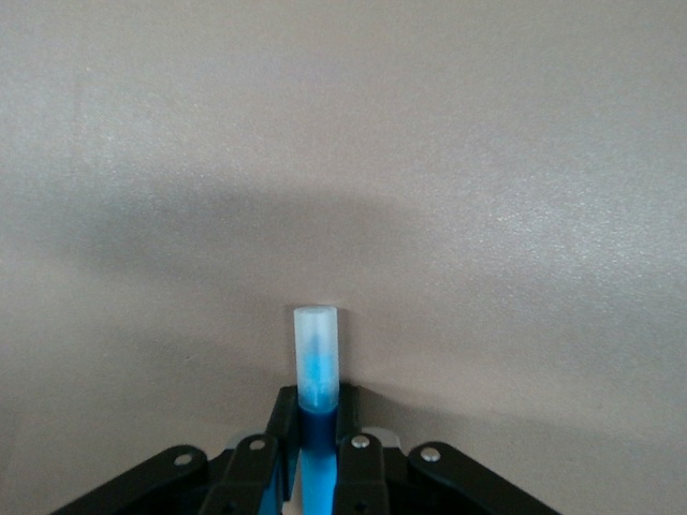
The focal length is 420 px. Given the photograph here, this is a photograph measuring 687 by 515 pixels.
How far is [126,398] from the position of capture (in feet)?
0.530

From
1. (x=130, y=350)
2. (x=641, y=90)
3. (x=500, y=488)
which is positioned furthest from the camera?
(x=130, y=350)

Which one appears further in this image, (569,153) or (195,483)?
(569,153)

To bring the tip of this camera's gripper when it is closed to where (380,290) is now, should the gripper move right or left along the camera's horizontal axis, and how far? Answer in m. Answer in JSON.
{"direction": "right", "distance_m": 0.023}

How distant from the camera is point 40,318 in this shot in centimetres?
16.1

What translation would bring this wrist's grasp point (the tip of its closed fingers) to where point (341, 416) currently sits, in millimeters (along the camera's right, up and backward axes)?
(9, 8, 29)

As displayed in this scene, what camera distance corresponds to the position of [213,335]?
157 mm

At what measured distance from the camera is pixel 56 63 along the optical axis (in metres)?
0.153

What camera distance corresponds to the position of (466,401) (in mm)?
152

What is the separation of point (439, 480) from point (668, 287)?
10.9cm

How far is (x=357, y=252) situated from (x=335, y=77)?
62mm

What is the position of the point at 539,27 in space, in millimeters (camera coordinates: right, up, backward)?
(65, 79, -139)

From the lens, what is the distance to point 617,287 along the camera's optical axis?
144 millimetres

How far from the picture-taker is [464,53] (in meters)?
0.142

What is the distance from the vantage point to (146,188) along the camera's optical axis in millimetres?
154

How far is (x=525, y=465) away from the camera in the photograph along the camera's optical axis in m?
0.152

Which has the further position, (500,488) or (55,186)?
(55,186)

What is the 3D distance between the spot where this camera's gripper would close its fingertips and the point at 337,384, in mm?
25

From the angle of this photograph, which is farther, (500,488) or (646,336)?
(646,336)

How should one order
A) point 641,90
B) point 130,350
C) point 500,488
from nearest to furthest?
point 500,488
point 641,90
point 130,350

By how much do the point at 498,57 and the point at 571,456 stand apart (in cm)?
14.5

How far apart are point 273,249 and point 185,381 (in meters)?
0.062

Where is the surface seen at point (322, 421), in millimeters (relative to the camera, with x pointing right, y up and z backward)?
(-8, -55, -142)

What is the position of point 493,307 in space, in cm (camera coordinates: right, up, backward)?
(5.3, -1.7, -14.8)

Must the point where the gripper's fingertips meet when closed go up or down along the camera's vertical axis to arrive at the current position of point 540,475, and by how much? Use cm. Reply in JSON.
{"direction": "down", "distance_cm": 2.0}

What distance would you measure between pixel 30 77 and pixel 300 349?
0.142 metres

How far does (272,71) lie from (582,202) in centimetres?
11.8
